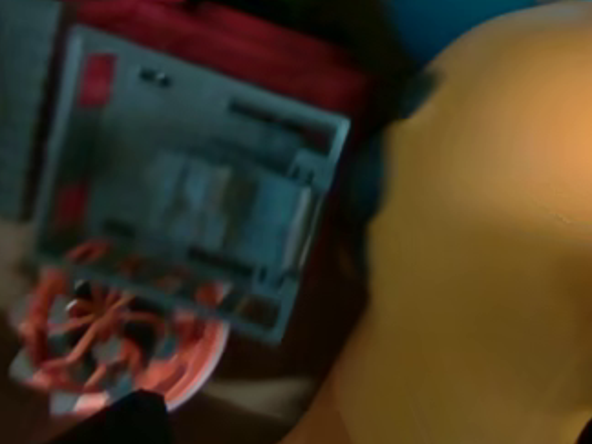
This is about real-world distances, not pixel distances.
[INFO] distance from pixel column 298, row 317 to pixel column 66, row 198: 9.2 cm
[INFO] farther from camera (pixel column 66, row 198 vs pixel column 576, row 346): pixel column 66, row 198
[INFO] distant one of pixel column 408, row 260, pixel column 298, row 317: pixel column 298, row 317
[INFO] how much farther pixel column 41, row 428 is than pixel column 561, row 229: 9.2 cm
[INFO] pixel column 68, row 242 camera depth: 10.9 cm
